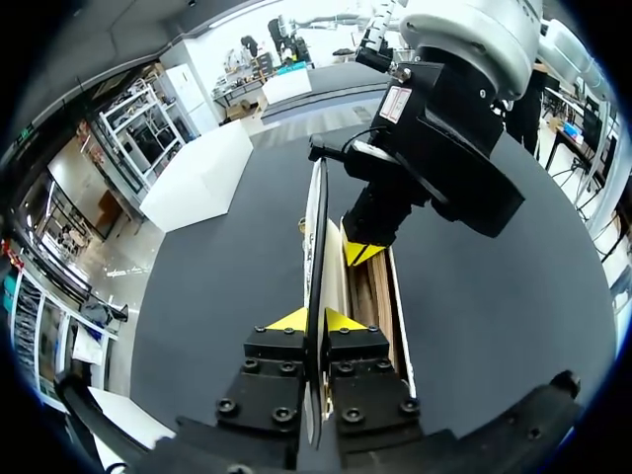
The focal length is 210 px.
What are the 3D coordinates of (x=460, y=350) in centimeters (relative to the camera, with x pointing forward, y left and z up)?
(21.6, -21.3, -16.9)

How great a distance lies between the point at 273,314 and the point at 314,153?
295 millimetres

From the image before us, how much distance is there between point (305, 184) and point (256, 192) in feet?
0.491

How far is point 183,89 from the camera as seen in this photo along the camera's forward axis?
10.189 feet

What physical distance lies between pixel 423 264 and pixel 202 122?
17.251ft

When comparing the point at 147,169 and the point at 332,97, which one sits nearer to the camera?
the point at 332,97

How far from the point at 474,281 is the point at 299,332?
32.8cm

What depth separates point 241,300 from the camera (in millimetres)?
370

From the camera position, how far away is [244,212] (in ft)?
1.735

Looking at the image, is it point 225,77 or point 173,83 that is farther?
point 225,77

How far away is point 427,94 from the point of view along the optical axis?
80mm

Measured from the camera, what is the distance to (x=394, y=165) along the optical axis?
0.395ft

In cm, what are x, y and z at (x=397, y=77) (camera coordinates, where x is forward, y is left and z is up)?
(9.2, -4.9, 9.5)

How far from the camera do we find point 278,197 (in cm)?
52.6

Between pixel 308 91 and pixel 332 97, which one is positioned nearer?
pixel 332 97

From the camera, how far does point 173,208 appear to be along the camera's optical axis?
1.707ft

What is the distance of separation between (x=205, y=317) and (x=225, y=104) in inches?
230.02

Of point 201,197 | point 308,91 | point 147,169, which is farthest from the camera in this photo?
point 147,169

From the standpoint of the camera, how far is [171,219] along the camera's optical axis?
0.556 m

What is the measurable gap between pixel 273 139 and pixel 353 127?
0.327 m

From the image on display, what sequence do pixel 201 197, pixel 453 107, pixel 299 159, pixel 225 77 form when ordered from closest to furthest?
pixel 453 107, pixel 201 197, pixel 299 159, pixel 225 77

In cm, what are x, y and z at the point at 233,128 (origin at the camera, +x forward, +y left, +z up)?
(64.2, 29.6, 38.3)

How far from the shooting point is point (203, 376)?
28.4cm
